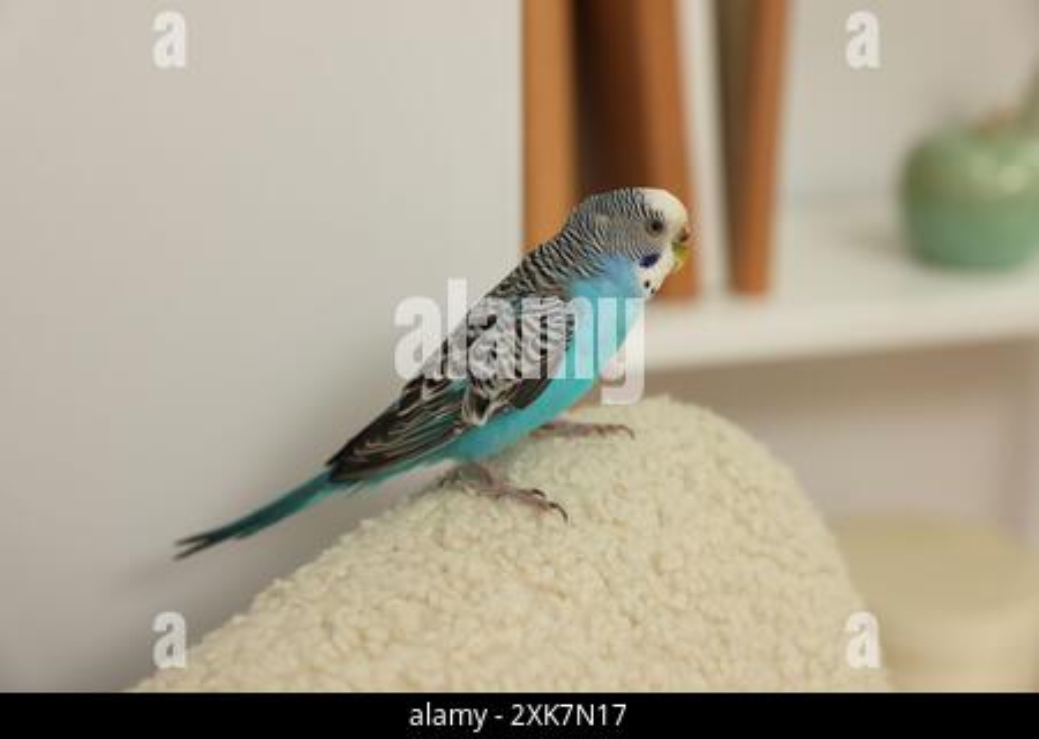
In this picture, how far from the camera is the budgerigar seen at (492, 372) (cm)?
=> Approximately 51 centimeters.
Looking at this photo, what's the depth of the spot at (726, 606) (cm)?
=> Approximately 54 centimeters.
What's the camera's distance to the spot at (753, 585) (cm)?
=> Approximately 55 centimeters.
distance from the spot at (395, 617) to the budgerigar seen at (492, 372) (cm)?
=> Approximately 8 centimeters.
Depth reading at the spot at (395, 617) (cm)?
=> Approximately 49 centimeters.
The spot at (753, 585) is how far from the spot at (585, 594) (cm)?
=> Approximately 7 centimeters.
